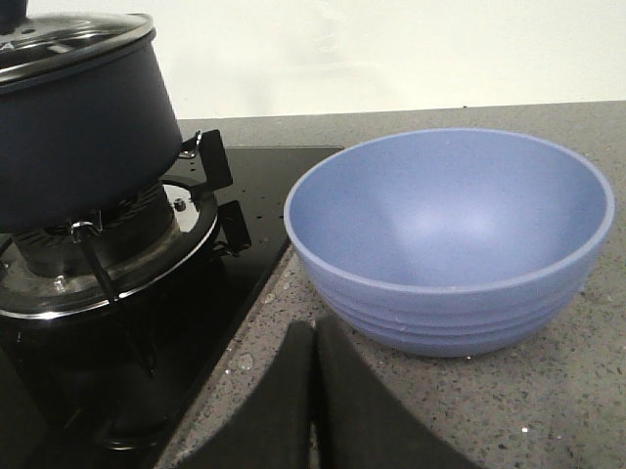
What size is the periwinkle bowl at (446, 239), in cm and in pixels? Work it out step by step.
Actual size ≈ 12.0 cm
Edges: (292, 242), (602, 242)
Apparent size = 602 − 292 = 310 px
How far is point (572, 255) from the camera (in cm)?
17.6
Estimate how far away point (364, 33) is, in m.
0.51
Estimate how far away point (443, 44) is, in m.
0.50
